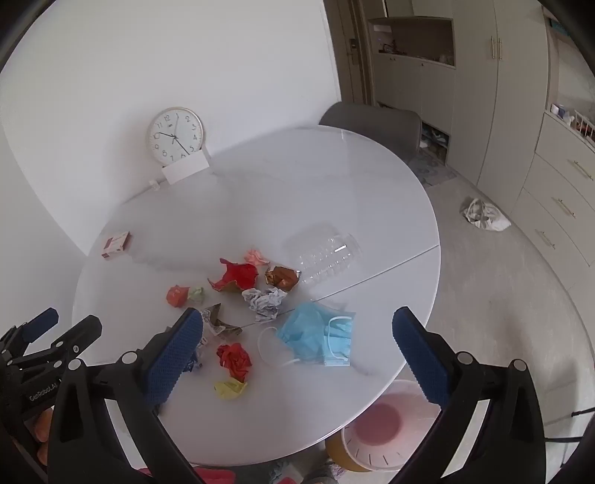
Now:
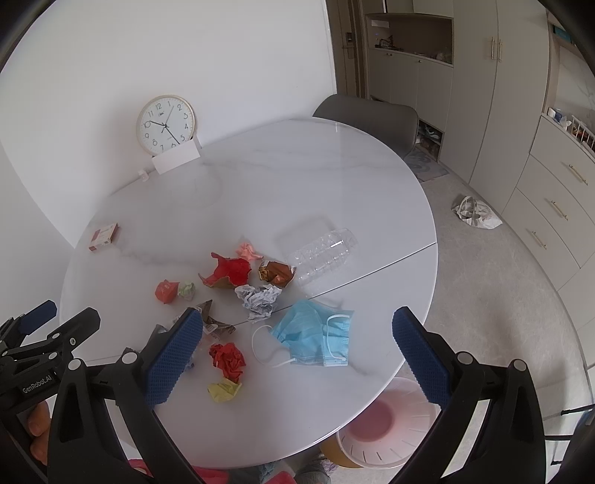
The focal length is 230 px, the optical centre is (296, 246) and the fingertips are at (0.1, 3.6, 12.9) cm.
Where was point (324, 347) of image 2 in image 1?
[325, 347]
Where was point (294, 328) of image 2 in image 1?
[297, 329]
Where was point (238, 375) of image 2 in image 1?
[243, 375]
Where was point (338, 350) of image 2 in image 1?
[340, 350]
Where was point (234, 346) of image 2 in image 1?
[241, 346]
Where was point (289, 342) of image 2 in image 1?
[292, 342]
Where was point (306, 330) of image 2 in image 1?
[308, 330]
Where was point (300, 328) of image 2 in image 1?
[302, 329]
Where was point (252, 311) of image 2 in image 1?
[258, 314]
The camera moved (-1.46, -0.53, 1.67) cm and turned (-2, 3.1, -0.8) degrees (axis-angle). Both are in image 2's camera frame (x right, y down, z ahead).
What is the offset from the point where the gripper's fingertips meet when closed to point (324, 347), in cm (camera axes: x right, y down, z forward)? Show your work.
In image 1: (325, 347)
Lens distortion: small
With the camera's turn undone = (325, 347) rotated by (2, -3.1, 0.8) degrees = (311, 337)
Shift in x = 311 − 324 = -13 px
Pixels from centre = 311 − 296 = 15 px
Depth = (focal length × move right − pixels from centre × move ahead) ÷ shift = (230 × (-1.46) − 15 × 1.67) ÷ (-13) = (-335.8 − 25.05) ÷ (-13) = -360.85 ÷ (-13) = 27.8 cm
Right of the camera ≈ 3.6 cm
Down from the camera ≈ 13.1 cm
Offset = (right, down, depth) − fingertips = (3.6, 13.1, 27.8) − (0.1, 3.6, 12.9) = (3.5, 9.5, 14.9) cm
Is that point where the fingertips would close? no
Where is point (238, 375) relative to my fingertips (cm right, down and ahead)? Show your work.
In image 1: (243, 375)
Lens distortion: too large to triangulate
Estimated depth ≈ 30.2 cm
Right of the camera ≈ -8.8 cm
Down from the camera ≈ 19.6 cm
Offset = (right, down, depth) − fingertips = (-8.8, 19.6, 30.2) − (0.1, 3.6, 12.9) = (-8.9, 16.0, 17.3) cm
Is that point where the fingertips would close? no
